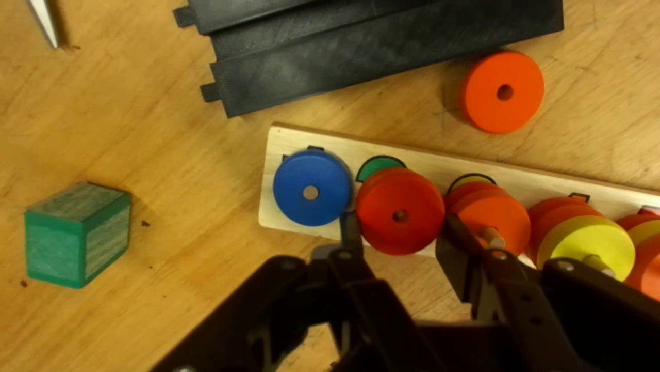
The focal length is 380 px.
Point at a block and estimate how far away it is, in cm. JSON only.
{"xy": [77, 235], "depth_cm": 17.1}
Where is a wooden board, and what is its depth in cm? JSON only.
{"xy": [281, 136], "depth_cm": 18.6}
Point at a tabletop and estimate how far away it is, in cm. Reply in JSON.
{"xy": [180, 139], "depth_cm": 19.6}
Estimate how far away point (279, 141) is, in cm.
18.8
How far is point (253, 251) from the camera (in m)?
0.216
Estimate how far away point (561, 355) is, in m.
0.075
